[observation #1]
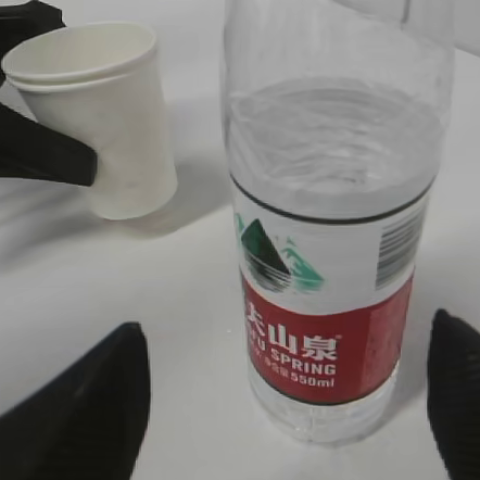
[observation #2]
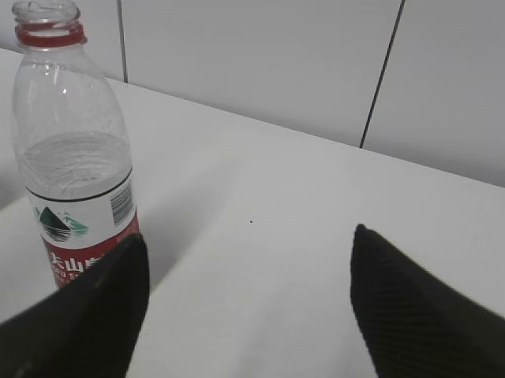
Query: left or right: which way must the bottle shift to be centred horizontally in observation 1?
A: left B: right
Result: A
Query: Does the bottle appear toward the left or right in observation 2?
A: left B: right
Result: A
